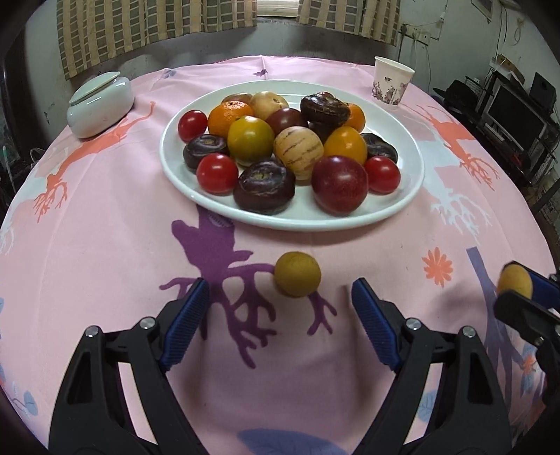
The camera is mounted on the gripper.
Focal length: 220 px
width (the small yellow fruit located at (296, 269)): 26 mm
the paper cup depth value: 252 mm
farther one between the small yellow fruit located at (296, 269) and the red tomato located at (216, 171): the red tomato
